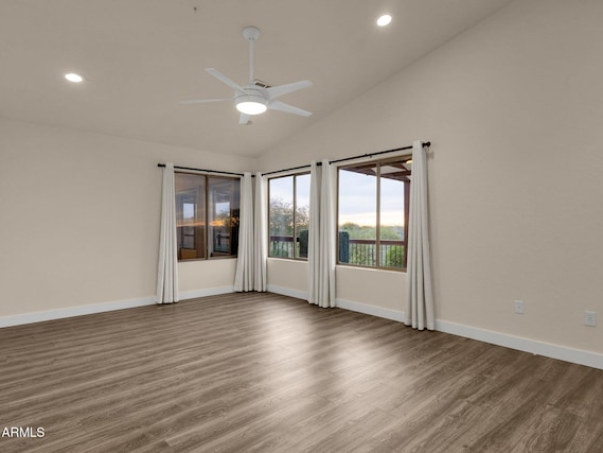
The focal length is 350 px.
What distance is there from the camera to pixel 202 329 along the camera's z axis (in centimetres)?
450

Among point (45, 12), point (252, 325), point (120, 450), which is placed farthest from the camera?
point (252, 325)

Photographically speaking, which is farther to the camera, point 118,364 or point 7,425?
point 118,364

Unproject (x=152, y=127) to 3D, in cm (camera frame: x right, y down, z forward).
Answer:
(-233, -154, 544)

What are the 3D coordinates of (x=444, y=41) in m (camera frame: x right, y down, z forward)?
(1.80, -2.32, 4.33)

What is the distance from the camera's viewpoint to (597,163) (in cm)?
326

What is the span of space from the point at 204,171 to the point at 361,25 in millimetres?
3888

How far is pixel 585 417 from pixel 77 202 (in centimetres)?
626

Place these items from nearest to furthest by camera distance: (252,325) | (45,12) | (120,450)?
(120,450)
(45,12)
(252,325)

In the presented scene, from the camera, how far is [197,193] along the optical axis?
6.64 m

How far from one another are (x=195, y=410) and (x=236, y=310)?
2.98m

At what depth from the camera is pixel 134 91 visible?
174 inches

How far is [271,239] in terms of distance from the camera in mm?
7254

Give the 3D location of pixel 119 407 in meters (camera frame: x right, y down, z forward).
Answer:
(-1.33, 1.32, 2.55)

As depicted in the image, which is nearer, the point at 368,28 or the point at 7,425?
the point at 7,425

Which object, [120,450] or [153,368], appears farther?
[153,368]

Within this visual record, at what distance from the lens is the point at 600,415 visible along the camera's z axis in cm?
240

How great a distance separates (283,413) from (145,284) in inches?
168

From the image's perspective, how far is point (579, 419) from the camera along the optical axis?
236 centimetres

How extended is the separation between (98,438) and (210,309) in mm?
3396

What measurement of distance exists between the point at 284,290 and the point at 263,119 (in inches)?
125

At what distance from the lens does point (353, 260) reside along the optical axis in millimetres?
5720

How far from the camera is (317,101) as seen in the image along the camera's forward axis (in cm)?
528
